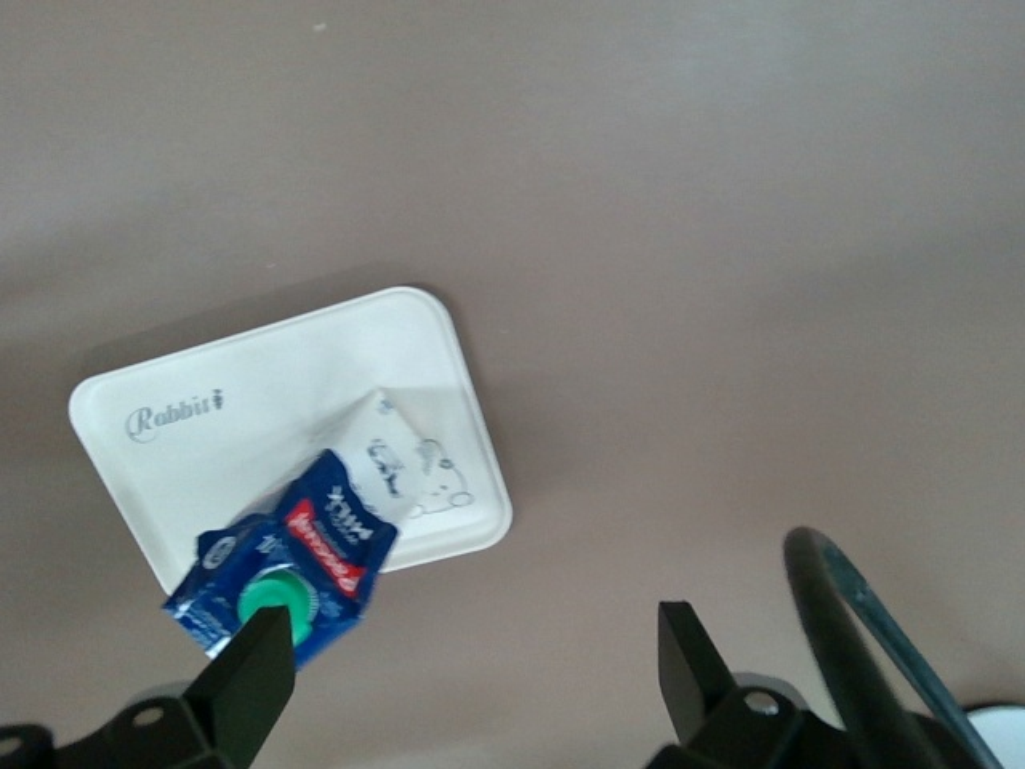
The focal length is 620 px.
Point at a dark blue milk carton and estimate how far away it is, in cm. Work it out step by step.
Location: (308, 553)
Edge pixels: (198, 643), (367, 508)
Size in pixels = sqrt((367 - 198)^2 + (643 - 508)^2) = 216 px
Physical size: about 10.9 cm
Distance = focal length * physical size / size in pixels = 620 * 10.9 / 216 = 31.3 cm
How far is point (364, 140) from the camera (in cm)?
41.3
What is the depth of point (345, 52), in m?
0.396
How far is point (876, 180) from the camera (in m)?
0.415
